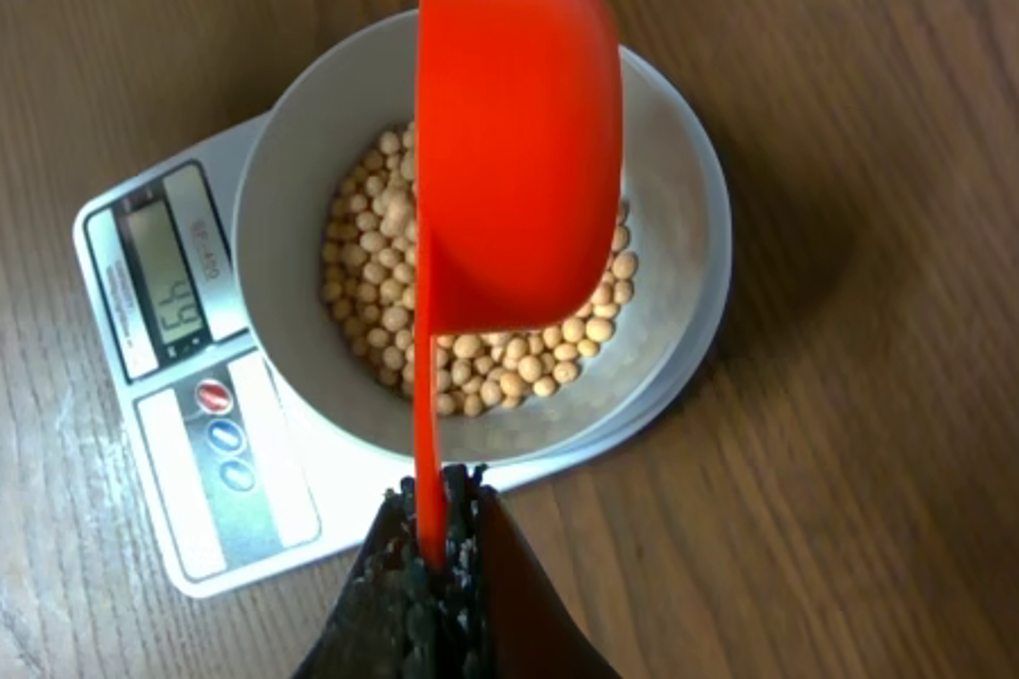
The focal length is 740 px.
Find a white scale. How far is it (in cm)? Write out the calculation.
Location: (263, 485)
Edges: (145, 173), (307, 560)
Apparent span = √((307 - 145)² + (560 - 173)²) = 420 px
True span ≈ 15.0 cm
Distance = focal length · true span / apparent span = 740 · 15.0 / 420 = 26.4 cm
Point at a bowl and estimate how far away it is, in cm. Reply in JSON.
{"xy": [349, 98], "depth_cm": 20.9}
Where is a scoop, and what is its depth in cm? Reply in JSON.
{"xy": [521, 105], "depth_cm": 9.8}
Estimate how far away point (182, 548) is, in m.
0.253
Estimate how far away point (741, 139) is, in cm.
25.8
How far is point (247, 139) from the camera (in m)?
0.265
